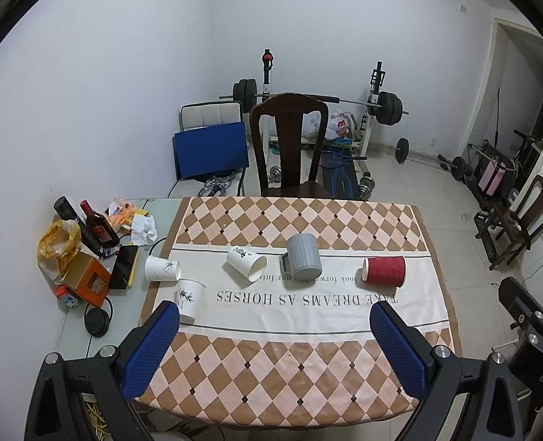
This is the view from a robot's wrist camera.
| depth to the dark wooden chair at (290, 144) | 1207 millimetres |
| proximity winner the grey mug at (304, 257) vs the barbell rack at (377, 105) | The grey mug |
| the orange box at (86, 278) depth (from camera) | 464 millimetres |
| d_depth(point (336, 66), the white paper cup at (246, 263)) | 1276 millimetres |
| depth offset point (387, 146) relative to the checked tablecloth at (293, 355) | 1973 millimetres |
